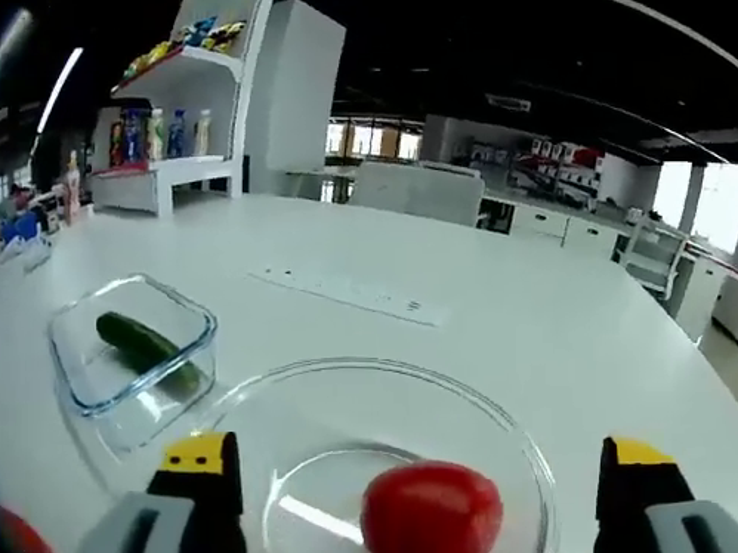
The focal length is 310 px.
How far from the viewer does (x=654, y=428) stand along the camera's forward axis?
0.566 ft

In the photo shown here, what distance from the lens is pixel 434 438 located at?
0.198m

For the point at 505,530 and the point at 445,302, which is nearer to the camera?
the point at 505,530

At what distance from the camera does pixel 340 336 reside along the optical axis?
1.047 ft

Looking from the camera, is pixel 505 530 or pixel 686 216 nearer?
pixel 505 530

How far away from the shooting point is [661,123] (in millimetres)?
2691

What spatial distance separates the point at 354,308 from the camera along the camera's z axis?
0.377 m

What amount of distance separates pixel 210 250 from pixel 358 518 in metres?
0.526

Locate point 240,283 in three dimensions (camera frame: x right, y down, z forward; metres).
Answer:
(-0.185, 0.008, 0.419)

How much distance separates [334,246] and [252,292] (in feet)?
0.775

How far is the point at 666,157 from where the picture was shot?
3.374 meters

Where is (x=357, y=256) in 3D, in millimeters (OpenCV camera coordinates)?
(-21, -35, 556)

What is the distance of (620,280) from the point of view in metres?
0.581

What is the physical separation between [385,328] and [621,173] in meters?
6.985

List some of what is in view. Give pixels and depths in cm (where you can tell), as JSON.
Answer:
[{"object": "cucumber", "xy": [138, 342]}, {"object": "tomato", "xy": [431, 521], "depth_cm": 9.6}, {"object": "square container", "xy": [185, 331], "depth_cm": 23.2}, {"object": "round bowl", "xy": [527, 444]}]

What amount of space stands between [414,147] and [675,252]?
17.730ft

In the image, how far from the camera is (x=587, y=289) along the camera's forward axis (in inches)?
19.72

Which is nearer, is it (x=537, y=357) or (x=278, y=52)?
(x=537, y=357)
